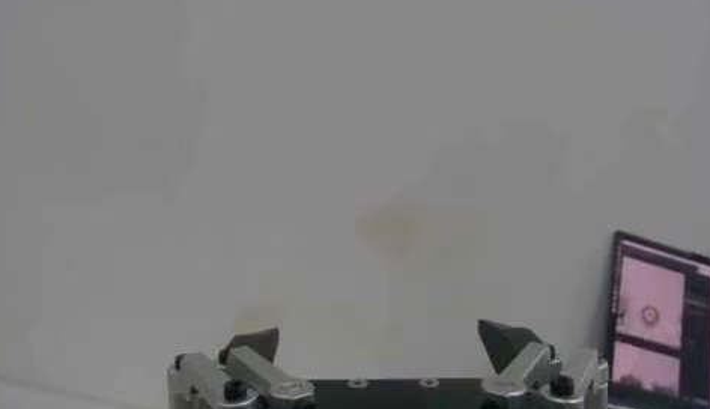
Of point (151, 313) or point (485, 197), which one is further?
point (485, 197)

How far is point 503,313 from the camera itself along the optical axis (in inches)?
29.21

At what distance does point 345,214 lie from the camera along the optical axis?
0.707 metres

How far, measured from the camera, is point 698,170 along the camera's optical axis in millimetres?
821

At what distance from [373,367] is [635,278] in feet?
1.421

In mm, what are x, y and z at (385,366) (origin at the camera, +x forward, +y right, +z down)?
(706, 44, 233)

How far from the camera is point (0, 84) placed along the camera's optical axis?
2.177ft

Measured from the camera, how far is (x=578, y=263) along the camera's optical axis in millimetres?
770

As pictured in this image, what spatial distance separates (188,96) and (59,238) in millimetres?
251

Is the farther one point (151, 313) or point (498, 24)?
point (498, 24)

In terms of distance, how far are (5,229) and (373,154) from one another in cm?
49.7

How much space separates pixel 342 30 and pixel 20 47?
0.438m

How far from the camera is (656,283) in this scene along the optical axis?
76.9 centimetres

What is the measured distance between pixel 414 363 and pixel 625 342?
1.053 feet

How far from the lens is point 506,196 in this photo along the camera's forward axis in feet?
2.470

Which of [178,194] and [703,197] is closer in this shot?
[178,194]

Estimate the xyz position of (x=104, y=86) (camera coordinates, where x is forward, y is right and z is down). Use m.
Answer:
(0.669, -0.336, -0.158)

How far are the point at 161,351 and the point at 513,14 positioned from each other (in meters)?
0.710

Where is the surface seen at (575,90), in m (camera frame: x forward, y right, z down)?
(0.783, 0.348, -0.179)

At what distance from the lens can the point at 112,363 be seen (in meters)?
0.640

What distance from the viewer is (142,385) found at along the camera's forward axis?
644mm
